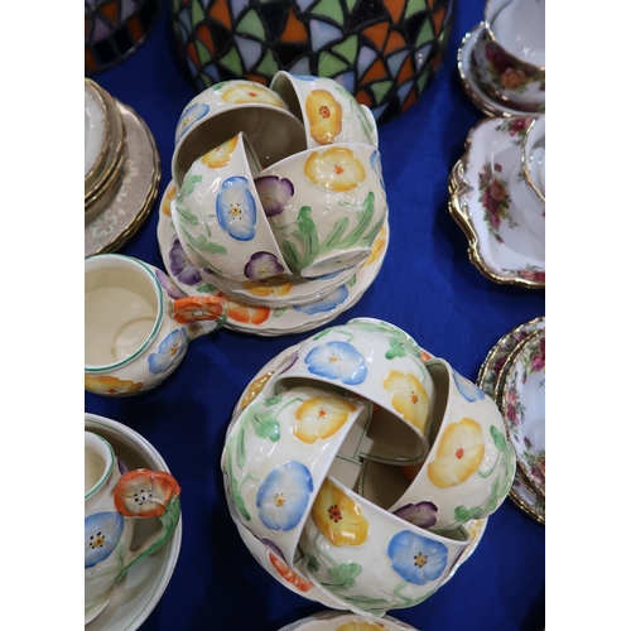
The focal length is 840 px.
1. Estimate the distance between the camera and the bone china teacup seen at (120, 518). Tell me briefly.
Looks like 39.2cm.
2. How far back from the lens is the floral bone china plate seen at (495, 205)? Tell me briefly.
58.2cm or so.
